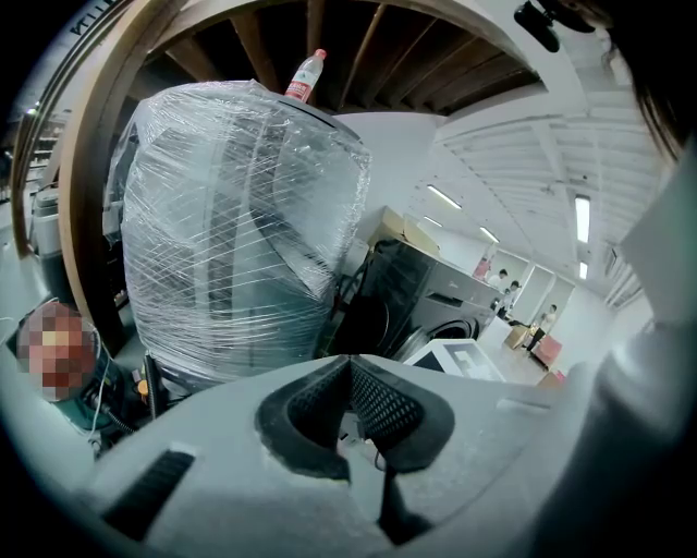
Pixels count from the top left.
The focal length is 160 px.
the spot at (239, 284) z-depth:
12.8 inches
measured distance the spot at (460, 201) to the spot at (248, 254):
206.0 inches
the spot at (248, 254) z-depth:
12.2 inches
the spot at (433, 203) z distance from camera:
189.8 inches
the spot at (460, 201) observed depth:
151.4 inches
